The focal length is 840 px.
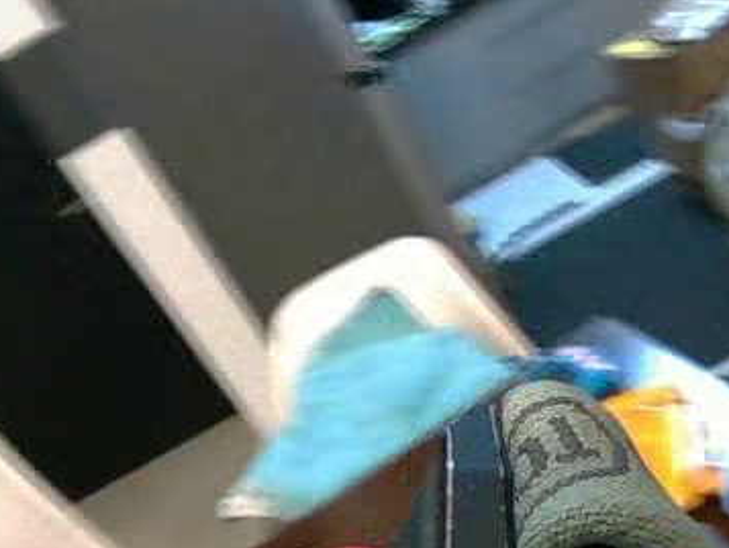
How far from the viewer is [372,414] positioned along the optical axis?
34.72 inches

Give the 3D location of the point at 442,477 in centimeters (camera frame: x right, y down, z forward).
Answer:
(0.8, 2.1, 8.5)

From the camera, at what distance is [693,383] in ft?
1.735

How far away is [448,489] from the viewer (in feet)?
0.268

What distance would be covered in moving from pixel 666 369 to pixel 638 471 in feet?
1.695

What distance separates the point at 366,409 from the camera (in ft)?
2.928

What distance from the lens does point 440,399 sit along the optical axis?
868mm

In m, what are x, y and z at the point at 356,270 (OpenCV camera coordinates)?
(-0.009, -0.003, 1.063)

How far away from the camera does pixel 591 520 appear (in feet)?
0.233

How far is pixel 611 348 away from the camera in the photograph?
2.060ft

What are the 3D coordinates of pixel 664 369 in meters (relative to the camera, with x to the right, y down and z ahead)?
(0.208, 0.066, 0.561)

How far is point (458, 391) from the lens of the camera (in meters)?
0.869

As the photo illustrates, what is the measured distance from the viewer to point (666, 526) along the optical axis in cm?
7.0
